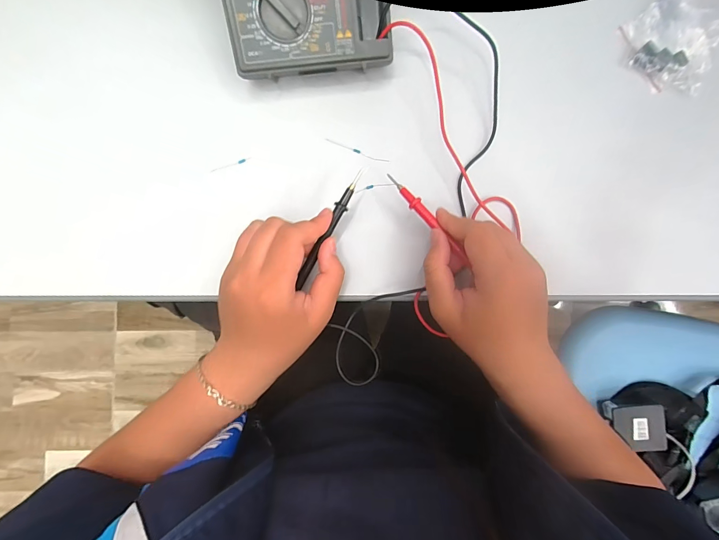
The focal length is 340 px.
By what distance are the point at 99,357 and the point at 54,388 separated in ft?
0.44

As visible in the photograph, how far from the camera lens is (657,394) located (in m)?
0.51

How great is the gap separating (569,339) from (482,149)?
43.5 cm

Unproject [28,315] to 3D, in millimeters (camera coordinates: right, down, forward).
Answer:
(-848, 116, 938)

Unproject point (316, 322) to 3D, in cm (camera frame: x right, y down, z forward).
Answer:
(-3.1, 3.9, 25.9)

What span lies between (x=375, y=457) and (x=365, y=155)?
24.2cm

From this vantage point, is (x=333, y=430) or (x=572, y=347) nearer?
(x=333, y=430)

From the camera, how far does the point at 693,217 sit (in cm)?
35.0

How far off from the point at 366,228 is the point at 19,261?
0.30m

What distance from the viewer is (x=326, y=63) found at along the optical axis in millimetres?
271

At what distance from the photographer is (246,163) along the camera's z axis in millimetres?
299

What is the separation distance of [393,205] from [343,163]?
0.182ft

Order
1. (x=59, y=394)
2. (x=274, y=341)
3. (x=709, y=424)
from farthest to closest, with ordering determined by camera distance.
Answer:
(x=59, y=394), (x=709, y=424), (x=274, y=341)

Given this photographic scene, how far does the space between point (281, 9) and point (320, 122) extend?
0.264 feet

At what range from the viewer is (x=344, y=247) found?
0.965ft

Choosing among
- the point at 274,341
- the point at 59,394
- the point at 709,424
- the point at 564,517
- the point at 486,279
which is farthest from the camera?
the point at 59,394

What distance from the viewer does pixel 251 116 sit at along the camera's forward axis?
298mm

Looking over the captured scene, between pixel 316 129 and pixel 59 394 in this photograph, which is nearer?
pixel 316 129

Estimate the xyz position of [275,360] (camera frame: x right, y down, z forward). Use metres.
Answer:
(-0.061, 0.067, 0.260)

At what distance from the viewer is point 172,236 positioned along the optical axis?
1.013ft

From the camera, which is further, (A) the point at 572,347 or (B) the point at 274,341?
(A) the point at 572,347

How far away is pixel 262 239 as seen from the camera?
235 millimetres

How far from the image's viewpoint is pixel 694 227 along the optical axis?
1.139 ft
